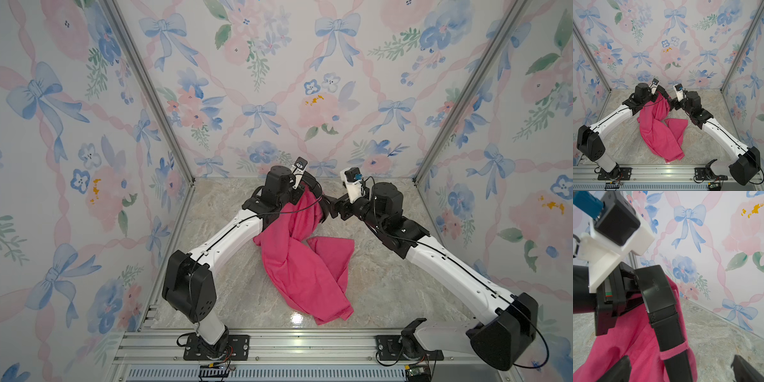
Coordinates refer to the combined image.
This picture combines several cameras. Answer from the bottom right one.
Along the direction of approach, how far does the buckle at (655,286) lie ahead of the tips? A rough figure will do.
The approach depth from the fingertips to the buckle at (655,286) is about 8 centimeters.

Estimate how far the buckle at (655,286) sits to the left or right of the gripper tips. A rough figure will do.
The side offset from the fingertips to the buckle at (655,286) works out to 4 centimeters left.

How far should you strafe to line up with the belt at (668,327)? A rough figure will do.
Centering the tool tip on the belt at (668,327) calls for a sideways translation of 2 centimeters left.

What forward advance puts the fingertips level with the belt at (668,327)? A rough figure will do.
Looking down the gripper's axis, the fingertips are behind the belt at (668,327) by 6 centimeters.

